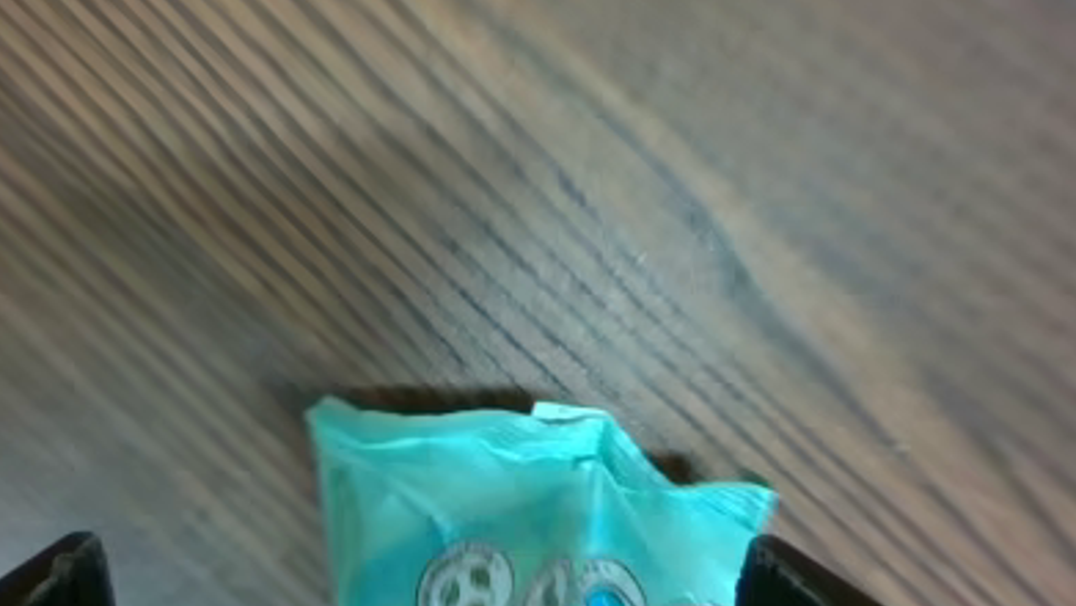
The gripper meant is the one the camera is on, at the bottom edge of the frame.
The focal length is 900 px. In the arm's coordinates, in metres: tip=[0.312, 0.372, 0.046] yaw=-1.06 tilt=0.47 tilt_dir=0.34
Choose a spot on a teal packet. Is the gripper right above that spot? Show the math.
Teal packet: pixel (532, 566)
Where the gripper would land: (388, 471)
Gap right in the image ≈ 0.025 m
Gap up in the image ≈ -0.015 m
Image right, in the arm's axes = (cos(yaw), sin(yaw)) = (cos(-1.06), sin(-1.06)) = (0.489, -0.872)
Image up, in the arm's axes = (-sin(yaw), cos(yaw)) = (0.872, 0.489)
Move = gap right × image right + gap up × image up = 0.025 × (0.489, -0.872) + (-0.015) × (0.872, 0.489) = (-0.001, -0.029) m
Goal = tip + move = (0.312, 0.372) + (-0.001, -0.029) = (0.311, 0.343) m
Distance to move = √((-0.001)² + (-0.029)²) = 0.029 m
Lined up (within 0.02 m)? 0.029 ≥ 0.02, so no
